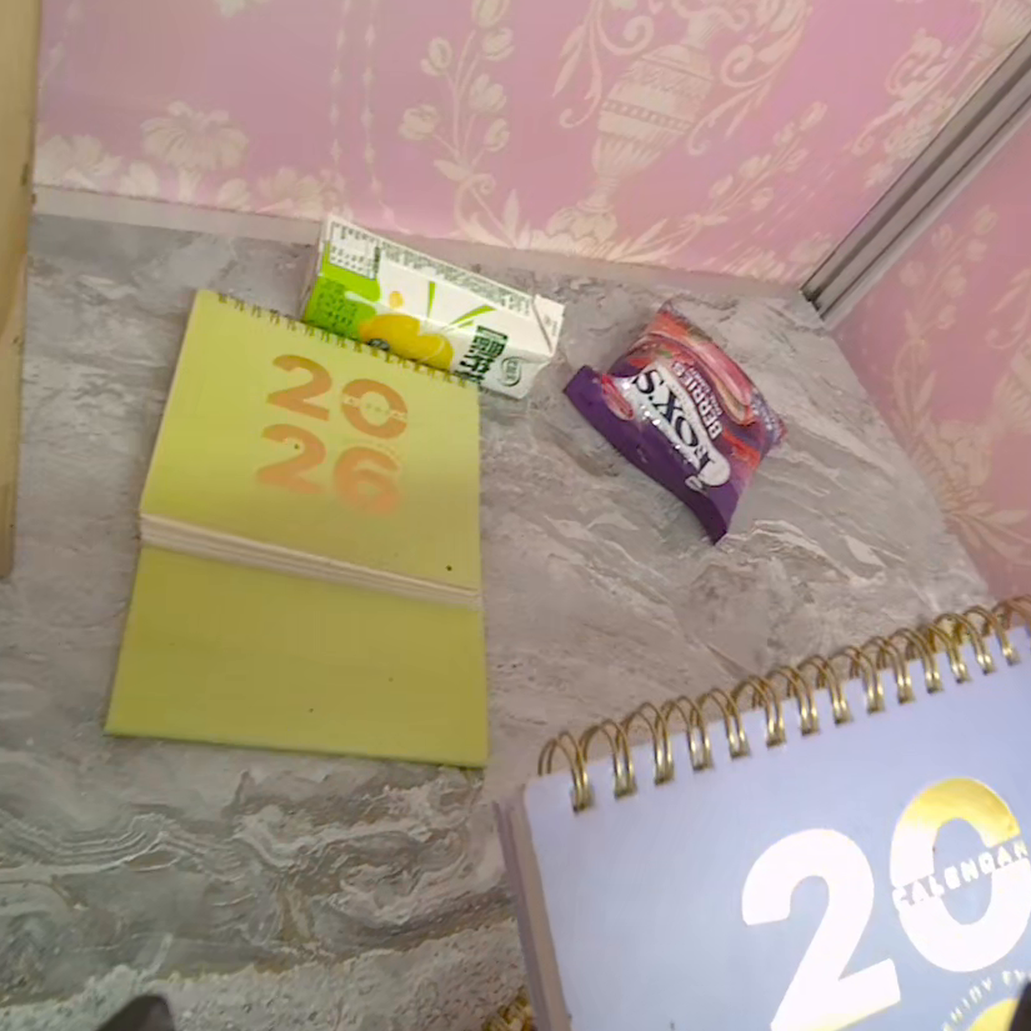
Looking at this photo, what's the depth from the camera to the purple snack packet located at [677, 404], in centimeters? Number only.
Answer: 52.9
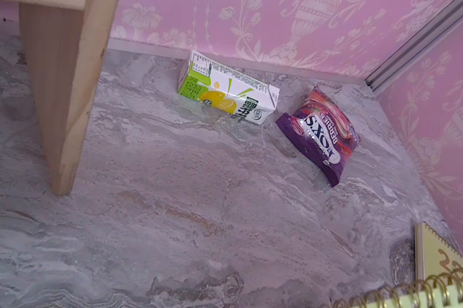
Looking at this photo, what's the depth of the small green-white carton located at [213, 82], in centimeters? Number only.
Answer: 42.3
